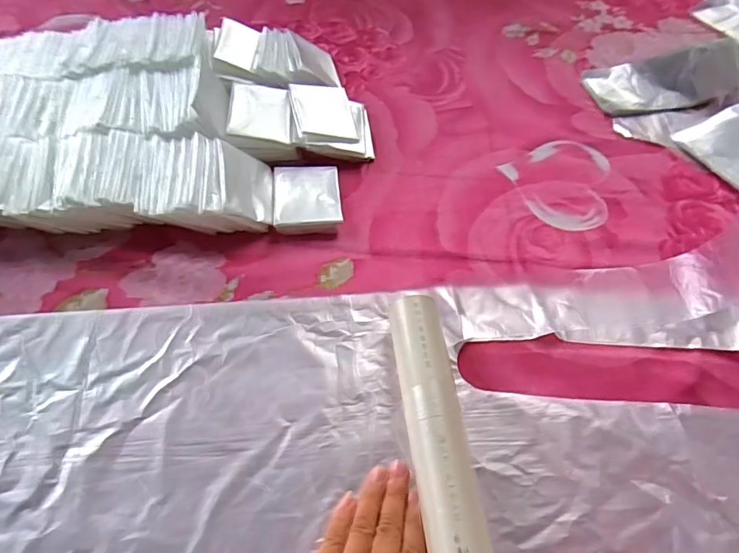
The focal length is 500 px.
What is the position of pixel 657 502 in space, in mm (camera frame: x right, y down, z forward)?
(194, 152, 339)

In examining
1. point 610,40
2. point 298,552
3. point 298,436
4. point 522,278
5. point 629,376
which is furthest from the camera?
point 610,40

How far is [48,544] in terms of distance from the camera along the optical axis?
1.026 ft

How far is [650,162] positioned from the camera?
0.533 m

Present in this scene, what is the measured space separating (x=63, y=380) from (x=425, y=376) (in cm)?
26.8

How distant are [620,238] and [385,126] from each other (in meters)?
0.265

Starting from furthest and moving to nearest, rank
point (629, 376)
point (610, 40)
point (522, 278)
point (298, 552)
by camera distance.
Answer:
point (610, 40) → point (522, 278) → point (629, 376) → point (298, 552)

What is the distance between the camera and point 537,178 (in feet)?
1.697

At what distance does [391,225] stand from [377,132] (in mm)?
130

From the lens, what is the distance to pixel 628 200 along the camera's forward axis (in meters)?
0.502

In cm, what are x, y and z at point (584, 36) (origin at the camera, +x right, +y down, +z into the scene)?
(28.3, -31.8, 66.1)

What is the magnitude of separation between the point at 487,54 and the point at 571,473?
508mm

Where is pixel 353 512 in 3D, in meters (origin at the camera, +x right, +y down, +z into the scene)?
(-0.011, 0.152, 0.322)

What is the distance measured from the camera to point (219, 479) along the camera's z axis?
33.9 cm

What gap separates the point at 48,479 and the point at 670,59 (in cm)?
74.1

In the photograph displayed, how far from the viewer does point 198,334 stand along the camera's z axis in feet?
1.318

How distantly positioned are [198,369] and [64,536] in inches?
5.17

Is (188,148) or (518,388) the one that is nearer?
(518,388)

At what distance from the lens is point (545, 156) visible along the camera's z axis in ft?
1.753

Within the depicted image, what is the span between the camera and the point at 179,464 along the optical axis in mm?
343

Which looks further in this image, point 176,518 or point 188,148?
point 188,148

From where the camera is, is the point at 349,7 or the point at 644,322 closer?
the point at 644,322

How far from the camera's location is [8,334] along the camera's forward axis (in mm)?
388
